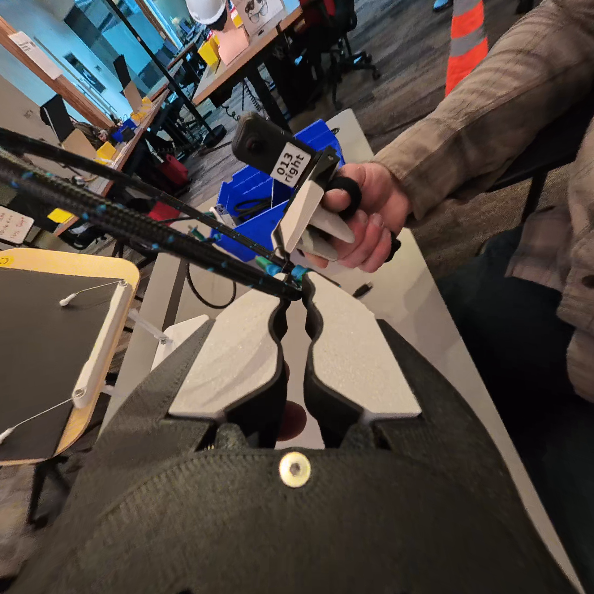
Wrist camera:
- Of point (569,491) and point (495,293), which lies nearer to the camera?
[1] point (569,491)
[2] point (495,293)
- 1
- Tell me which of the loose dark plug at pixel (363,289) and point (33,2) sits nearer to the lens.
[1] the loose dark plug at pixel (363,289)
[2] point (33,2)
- 1
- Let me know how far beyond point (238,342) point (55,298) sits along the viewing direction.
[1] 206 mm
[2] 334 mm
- 2
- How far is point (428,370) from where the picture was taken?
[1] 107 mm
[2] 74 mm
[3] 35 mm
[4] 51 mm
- 2
